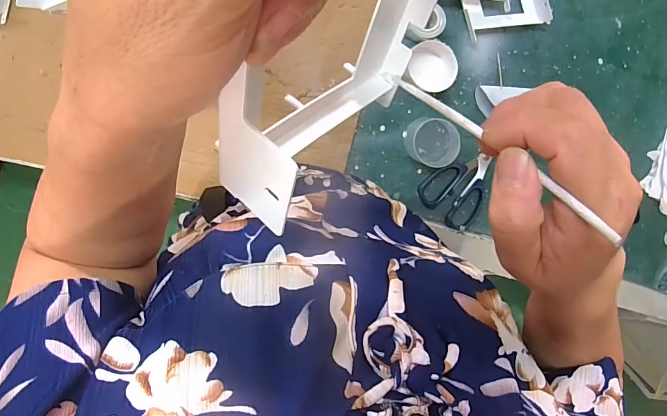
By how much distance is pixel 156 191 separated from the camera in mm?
194

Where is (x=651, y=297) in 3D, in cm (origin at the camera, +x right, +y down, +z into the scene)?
(63.5, 15.6, 65.9)

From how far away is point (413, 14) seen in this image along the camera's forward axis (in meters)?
0.20

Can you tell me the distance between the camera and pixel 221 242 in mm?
230

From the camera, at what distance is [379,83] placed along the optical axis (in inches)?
9.35

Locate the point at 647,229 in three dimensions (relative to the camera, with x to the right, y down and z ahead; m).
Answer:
(0.572, 0.021, 0.623)

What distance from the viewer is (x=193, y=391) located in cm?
15.2

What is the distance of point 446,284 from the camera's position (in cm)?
25.1

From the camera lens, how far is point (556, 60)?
55.7cm

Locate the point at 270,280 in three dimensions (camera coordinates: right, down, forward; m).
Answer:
(-0.031, 0.036, 0.208)

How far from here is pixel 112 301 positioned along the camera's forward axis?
0.666 ft

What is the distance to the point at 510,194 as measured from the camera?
15.3cm

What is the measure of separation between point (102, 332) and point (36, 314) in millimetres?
38
